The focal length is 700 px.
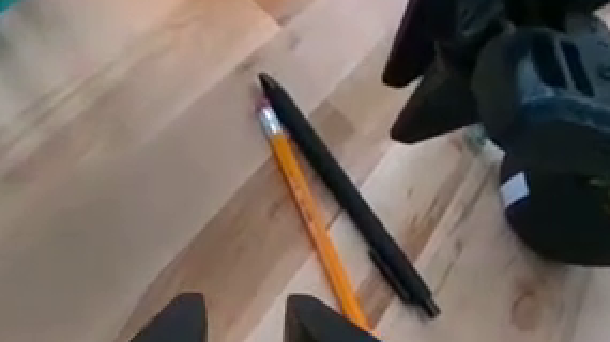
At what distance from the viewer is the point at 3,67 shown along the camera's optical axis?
287 millimetres

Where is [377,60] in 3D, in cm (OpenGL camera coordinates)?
(4.1, 6.6, -43.3)

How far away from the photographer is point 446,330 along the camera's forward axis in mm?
350

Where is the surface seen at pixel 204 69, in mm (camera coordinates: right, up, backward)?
(-52, 51, -352)

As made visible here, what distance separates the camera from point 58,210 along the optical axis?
26.8cm

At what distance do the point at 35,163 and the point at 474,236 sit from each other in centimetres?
24.1

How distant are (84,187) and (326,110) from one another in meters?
0.152

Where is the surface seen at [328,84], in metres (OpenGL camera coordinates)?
(0.011, 0.048, -0.398)

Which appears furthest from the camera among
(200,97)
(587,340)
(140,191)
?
(587,340)

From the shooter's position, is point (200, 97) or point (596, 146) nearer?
point (596, 146)

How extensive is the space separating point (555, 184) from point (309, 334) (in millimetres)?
318

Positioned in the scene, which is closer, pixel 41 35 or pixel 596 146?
pixel 596 146

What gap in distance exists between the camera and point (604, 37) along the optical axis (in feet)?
0.828

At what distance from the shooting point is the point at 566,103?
0.221 metres

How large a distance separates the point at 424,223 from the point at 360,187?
0.137 ft

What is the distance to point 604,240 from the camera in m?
0.380

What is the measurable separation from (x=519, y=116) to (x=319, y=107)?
0.173m

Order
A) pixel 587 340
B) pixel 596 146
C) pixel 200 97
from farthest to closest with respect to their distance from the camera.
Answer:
pixel 587 340, pixel 200 97, pixel 596 146

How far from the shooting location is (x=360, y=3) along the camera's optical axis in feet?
1.494

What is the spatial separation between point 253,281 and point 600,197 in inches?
7.15

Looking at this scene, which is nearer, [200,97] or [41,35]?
[41,35]

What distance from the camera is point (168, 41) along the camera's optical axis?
34.9 cm

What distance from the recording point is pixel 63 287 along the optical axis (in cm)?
25.2
